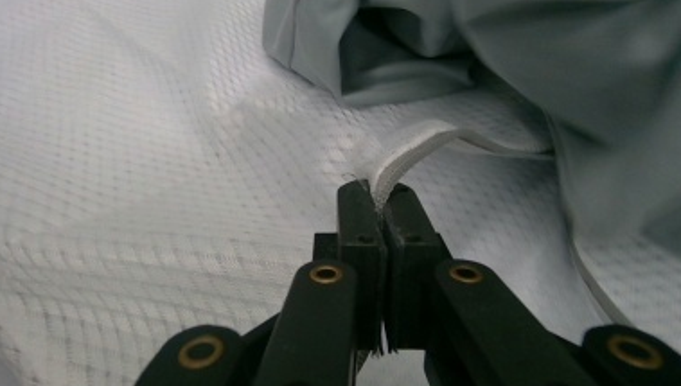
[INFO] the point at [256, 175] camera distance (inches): 7.2
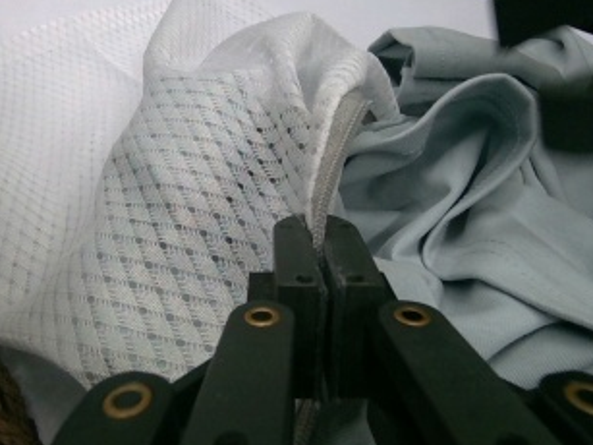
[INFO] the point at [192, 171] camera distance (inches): 5.4
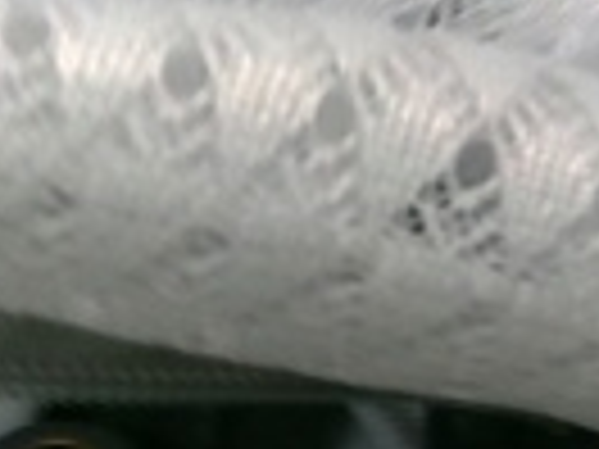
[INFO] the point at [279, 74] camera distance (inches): 2.4
